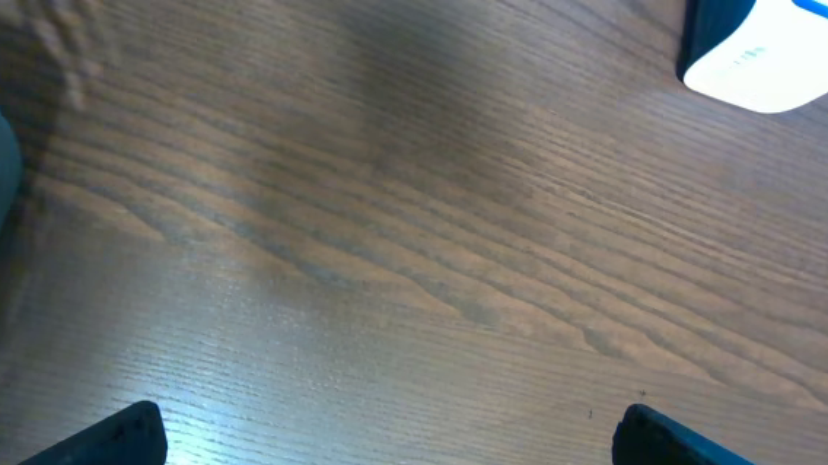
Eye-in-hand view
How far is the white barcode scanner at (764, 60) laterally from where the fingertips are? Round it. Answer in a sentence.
Measured sideways from the fingers, the position of the white barcode scanner at (764, 60) is 22cm to the right.
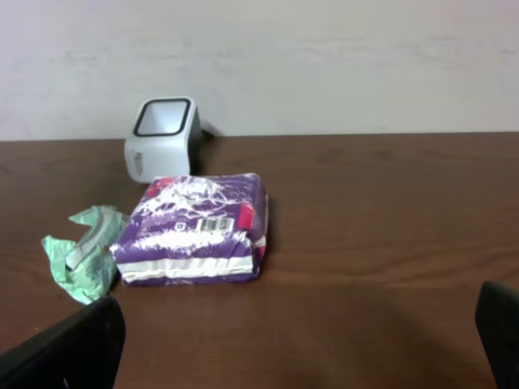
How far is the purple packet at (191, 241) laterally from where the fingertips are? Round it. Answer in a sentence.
Measured sideways from the fingers, the position of the purple packet at (191, 241) is 9cm to the left.
